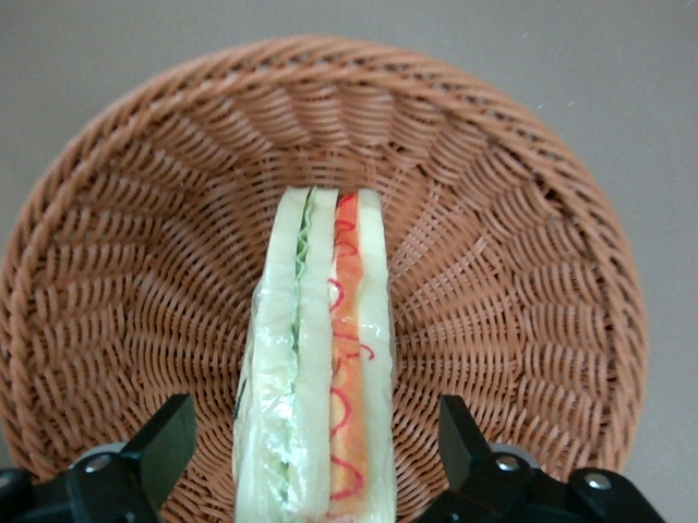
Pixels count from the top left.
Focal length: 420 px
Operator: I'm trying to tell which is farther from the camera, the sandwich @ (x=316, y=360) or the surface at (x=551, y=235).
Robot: surface at (x=551, y=235)
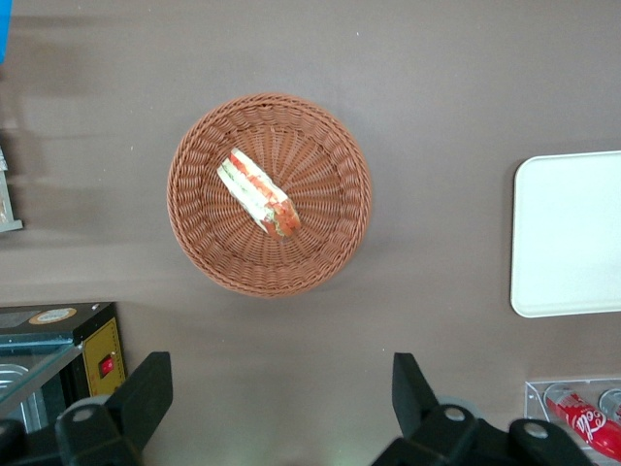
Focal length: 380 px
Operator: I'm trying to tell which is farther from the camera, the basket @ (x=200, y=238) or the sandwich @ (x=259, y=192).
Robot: basket
